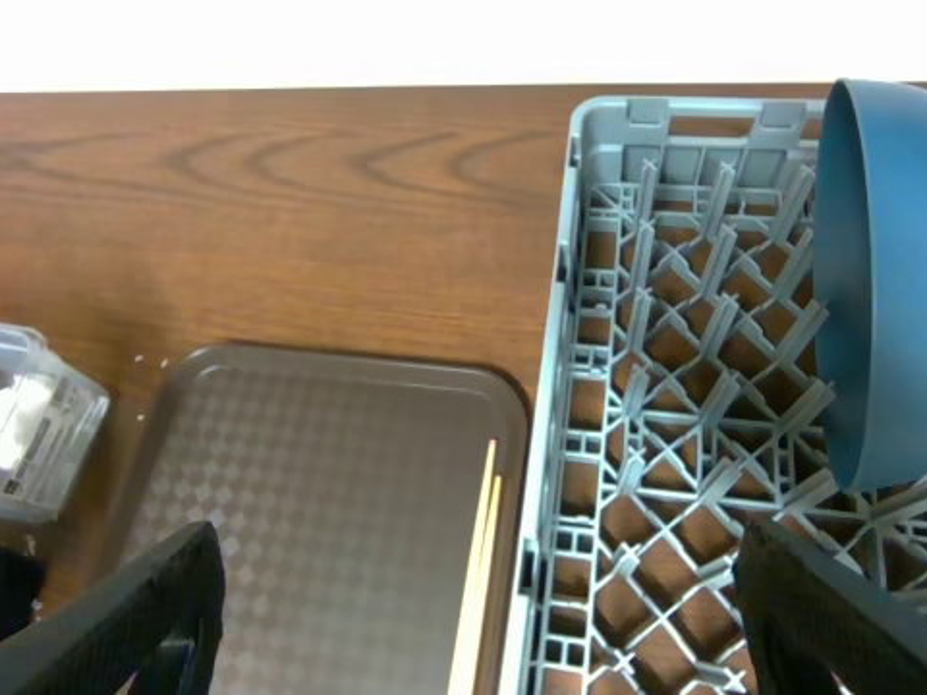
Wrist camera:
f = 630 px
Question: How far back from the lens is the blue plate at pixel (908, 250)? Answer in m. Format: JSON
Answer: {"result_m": 0.222}

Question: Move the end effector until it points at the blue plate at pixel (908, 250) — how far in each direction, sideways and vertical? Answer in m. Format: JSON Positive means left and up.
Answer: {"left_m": -0.150, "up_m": 0.010}

